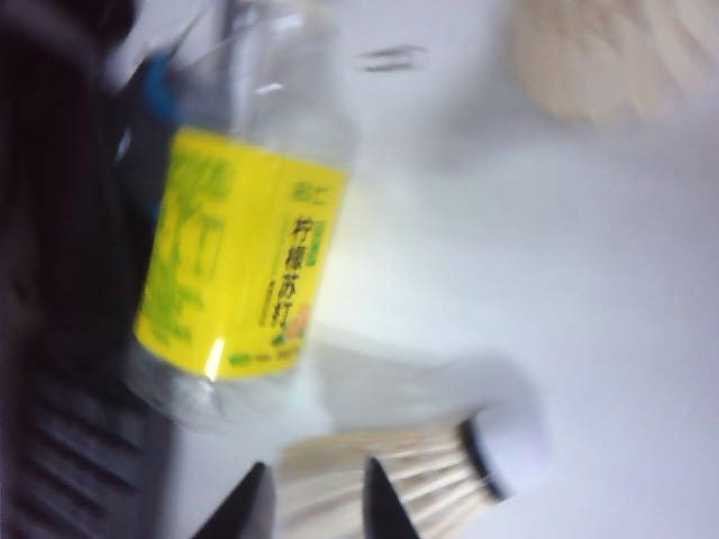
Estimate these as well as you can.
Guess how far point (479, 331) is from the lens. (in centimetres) approximately 18.4cm
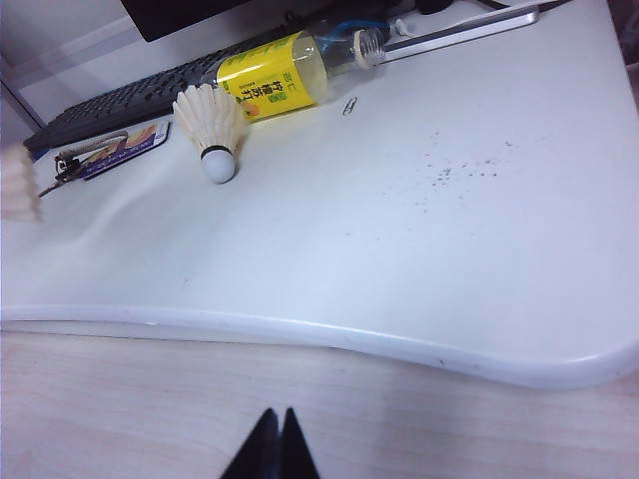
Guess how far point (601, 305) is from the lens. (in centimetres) approximately 16.9cm
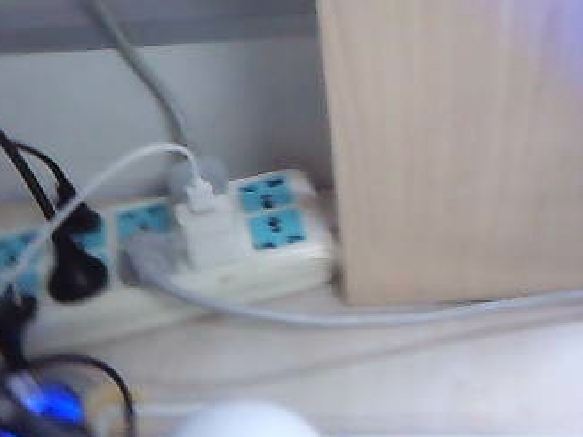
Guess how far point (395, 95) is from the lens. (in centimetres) approximately 41.7cm
